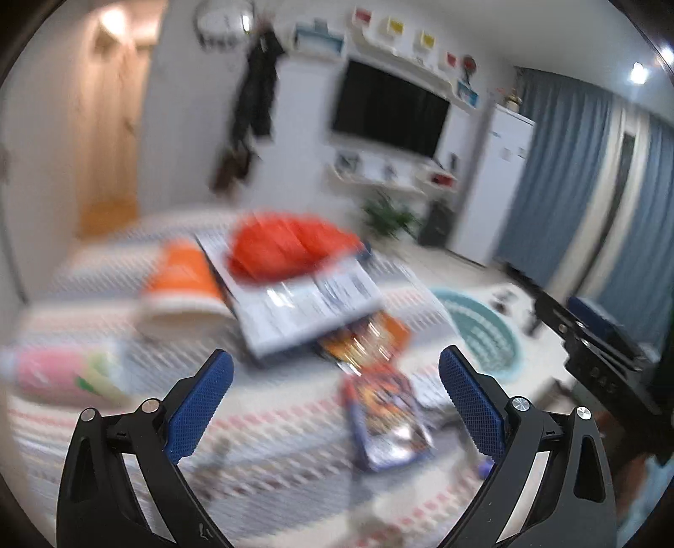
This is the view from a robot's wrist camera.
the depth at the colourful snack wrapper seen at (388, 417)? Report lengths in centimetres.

approx. 18.5 cm

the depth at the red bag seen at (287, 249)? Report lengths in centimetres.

approx. 24.8 cm

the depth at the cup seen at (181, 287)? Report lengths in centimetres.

approx. 20.6 cm

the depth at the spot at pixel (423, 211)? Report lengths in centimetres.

approx. 245.3 cm

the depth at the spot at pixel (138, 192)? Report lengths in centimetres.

approx. 133.3 cm

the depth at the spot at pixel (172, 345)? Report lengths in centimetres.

approx. 20.7 cm

